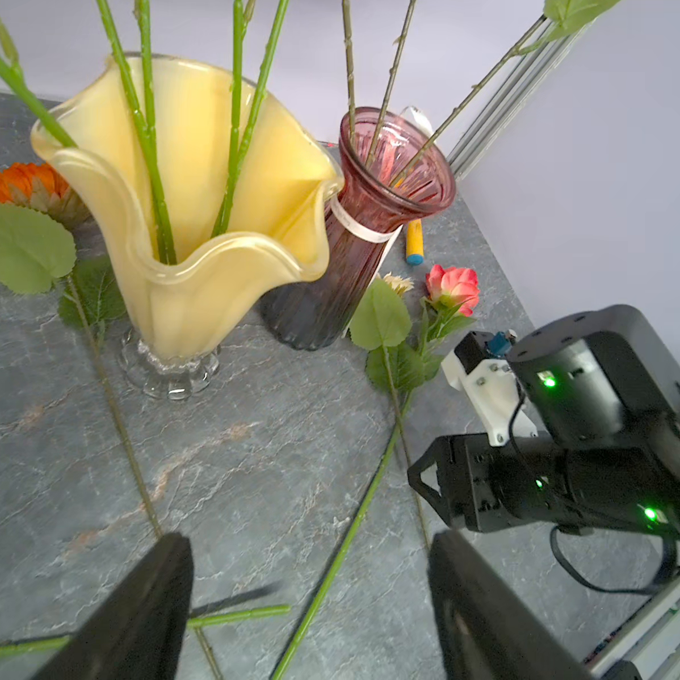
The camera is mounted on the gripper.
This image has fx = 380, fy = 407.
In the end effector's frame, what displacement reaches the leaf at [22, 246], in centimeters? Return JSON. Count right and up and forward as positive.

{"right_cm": -24.2, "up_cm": 0.3, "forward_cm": 26.3}

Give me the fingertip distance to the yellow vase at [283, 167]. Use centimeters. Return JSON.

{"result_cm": 20.1}

